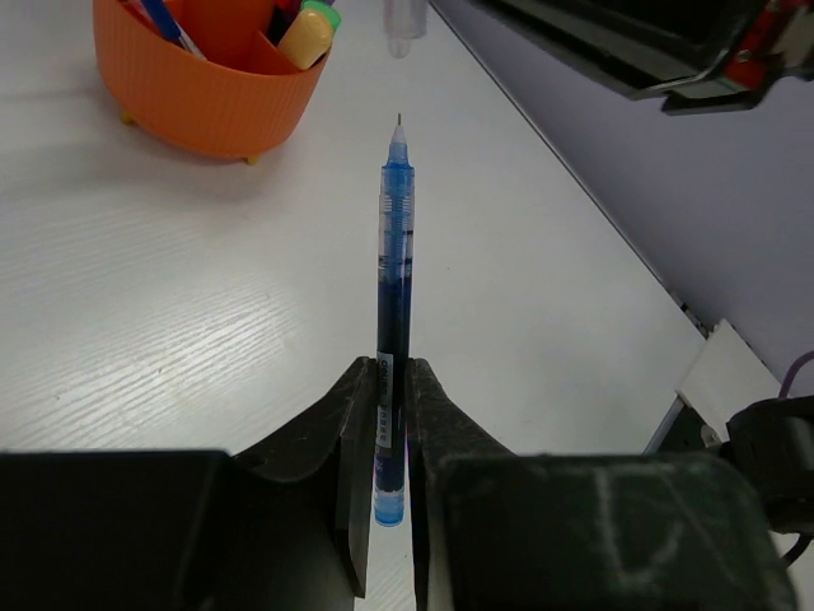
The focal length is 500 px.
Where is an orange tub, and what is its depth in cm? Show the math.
Pixel: (235, 107)
Opposite edges: (104, 81), (316, 81)
Span in pixels = 316 − 104 = 212 px
Actual span ≈ 13.7 cm
Depth = focal length × actual span / span in pixels = 500 × 13.7 / 212 = 32.3 cm
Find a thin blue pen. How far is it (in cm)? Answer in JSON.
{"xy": [397, 172], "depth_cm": 13.2}
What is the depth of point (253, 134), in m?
0.350
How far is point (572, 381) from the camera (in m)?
0.453
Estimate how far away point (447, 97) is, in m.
0.580
